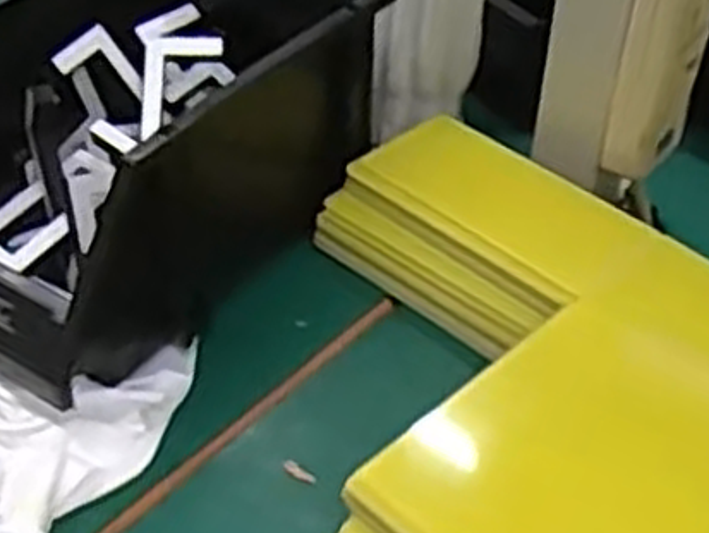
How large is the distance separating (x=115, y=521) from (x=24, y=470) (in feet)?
0.142

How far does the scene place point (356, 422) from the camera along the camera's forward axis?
0.543 m

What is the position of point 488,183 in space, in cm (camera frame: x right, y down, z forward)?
(6.7, -4.1, 59.3)

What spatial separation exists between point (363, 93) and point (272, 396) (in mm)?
167

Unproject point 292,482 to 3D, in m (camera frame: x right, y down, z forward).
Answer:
(-0.027, 0.094, 0.514)

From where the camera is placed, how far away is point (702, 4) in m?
0.549

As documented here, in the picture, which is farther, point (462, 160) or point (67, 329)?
point (462, 160)

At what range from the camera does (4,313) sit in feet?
1.681

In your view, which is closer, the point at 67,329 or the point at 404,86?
the point at 67,329

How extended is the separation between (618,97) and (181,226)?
224mm

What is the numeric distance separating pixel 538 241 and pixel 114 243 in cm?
20.7

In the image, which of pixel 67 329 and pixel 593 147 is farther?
pixel 593 147

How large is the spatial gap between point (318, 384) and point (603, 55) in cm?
21.0

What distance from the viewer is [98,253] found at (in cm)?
49.3

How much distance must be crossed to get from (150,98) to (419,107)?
149 mm

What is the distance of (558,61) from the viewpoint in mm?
600

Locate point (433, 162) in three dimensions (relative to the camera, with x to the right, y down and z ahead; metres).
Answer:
(0.040, -0.053, 0.608)

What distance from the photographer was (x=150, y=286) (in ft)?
1.749

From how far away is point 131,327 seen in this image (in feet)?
1.762

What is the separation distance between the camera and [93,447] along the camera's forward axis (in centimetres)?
50.7

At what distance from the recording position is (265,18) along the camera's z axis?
69.1 cm
